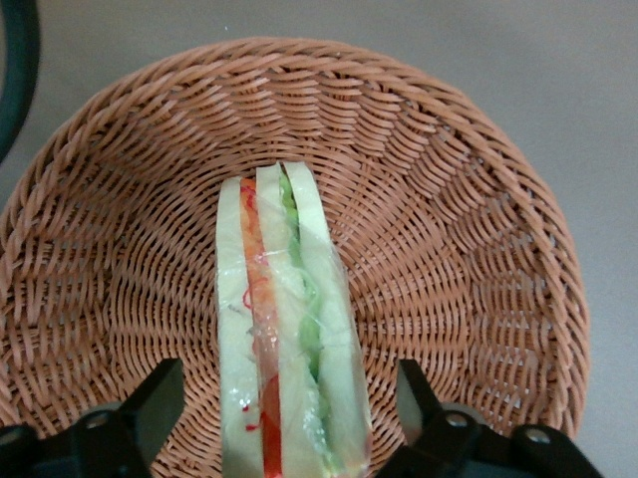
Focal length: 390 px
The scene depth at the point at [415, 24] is 22.4 cm.
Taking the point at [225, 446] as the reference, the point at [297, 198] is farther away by 6.2 cm.
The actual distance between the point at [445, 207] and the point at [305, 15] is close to 13.9 cm.
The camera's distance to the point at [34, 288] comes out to 19.8 cm.
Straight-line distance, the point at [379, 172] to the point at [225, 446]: 15.6 cm.
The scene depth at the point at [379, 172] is 21.8 cm.
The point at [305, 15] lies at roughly 22.6 cm from the camera.
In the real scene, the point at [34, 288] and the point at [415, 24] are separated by 25.4 cm, point to point.
